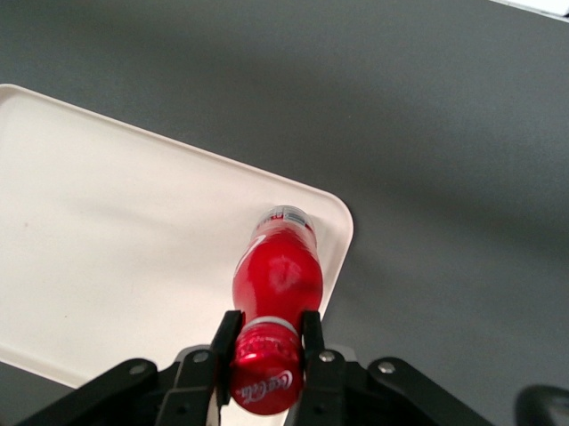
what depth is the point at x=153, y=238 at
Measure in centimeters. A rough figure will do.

34 cm

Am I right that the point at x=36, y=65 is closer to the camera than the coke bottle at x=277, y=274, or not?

no

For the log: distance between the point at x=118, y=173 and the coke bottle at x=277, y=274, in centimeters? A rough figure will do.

25 cm

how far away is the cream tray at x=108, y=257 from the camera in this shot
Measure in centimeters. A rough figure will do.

34 cm

